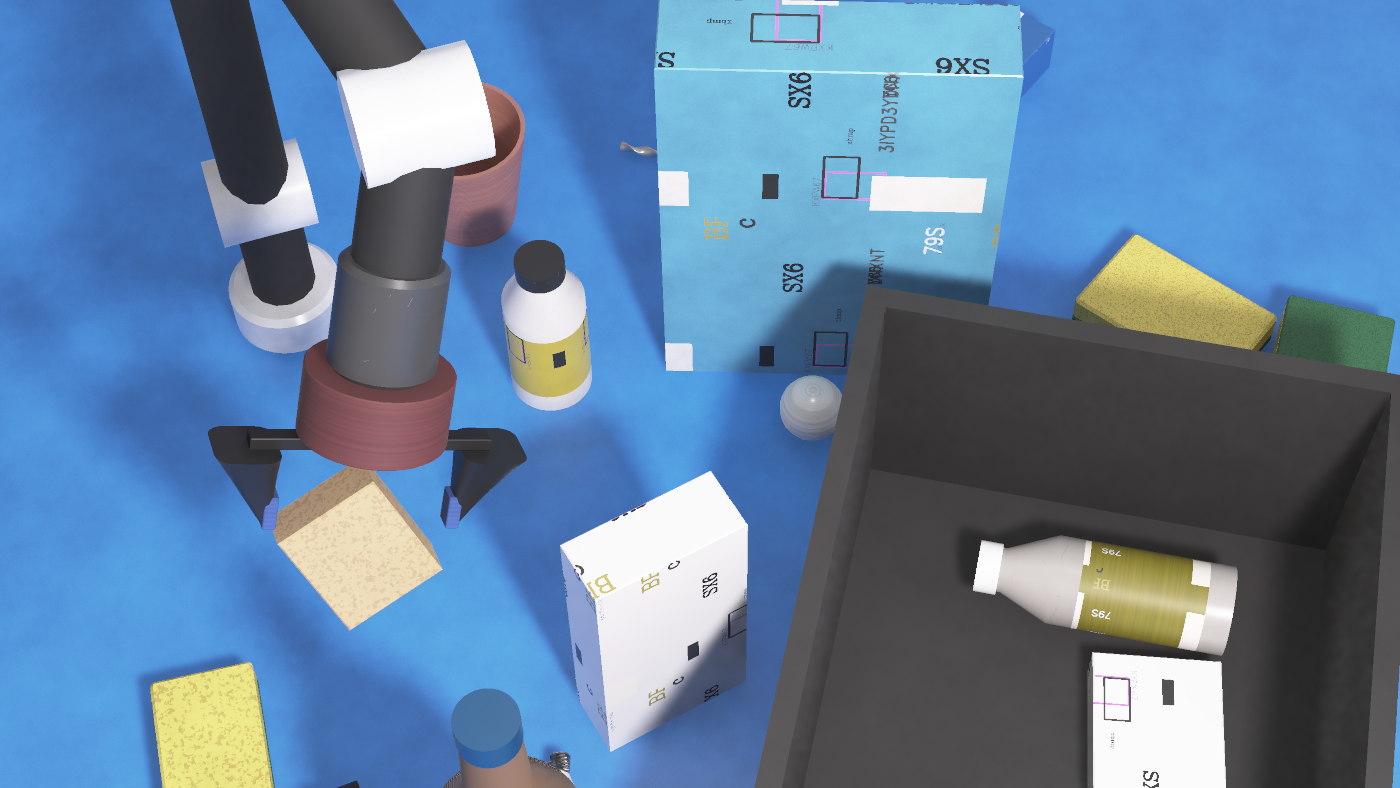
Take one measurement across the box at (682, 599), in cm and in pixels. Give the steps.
Actual size ≈ 11.0 cm
Edge pixels: (573, 654), (746, 567)
Size in pixels = √((746 - 573)² + (654 - 567)²) = 194 px
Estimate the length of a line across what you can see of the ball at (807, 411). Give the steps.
Actual size ≈ 3.8 cm
Edge pixels: (802, 438), (816, 376)
Size in pixels = √((816 - 802)² + (438 - 376)²) = 64 px
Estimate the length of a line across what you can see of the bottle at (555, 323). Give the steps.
Actual size ≈ 4.9 cm
Edge pixels: (505, 330), (587, 320)
Size in pixels = √((587 - 505)² + (330 - 320)²) = 83 px
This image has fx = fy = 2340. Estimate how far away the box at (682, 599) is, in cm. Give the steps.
Distance = focal length × actual size / size in pixels = 2340 × 11.0 / 194 = 132.7 cm
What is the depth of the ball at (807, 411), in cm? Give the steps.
Distance = focal length × actual size / size in pixels = 2340 × 3.8 / 64 = 138.9 cm
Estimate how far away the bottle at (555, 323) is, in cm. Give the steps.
Distance = focal length × actual size / size in pixels = 2340 × 4.9 / 83 = 138.1 cm
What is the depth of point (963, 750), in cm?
132.1
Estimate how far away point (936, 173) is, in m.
1.301
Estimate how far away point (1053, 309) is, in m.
1.496
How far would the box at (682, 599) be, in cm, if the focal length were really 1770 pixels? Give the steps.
Distance = focal length × actual size / size in pixels = 1770 × 11.0 / 194 = 100.4 cm
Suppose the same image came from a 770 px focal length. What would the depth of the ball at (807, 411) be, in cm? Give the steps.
Distance = focal length × actual size / size in pixels = 770 × 3.8 / 64 = 45.7 cm
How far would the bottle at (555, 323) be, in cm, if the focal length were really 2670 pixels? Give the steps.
Distance = focal length × actual size / size in pixels = 2670 × 4.9 / 83 = 157.6 cm
